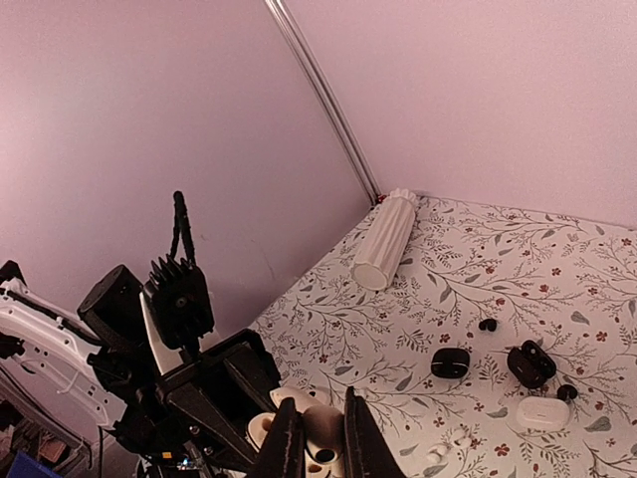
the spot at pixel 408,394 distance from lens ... 427 mm
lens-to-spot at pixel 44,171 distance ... 495 mm
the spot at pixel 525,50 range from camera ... 396 mm
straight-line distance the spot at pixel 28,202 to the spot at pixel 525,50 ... 902 mm
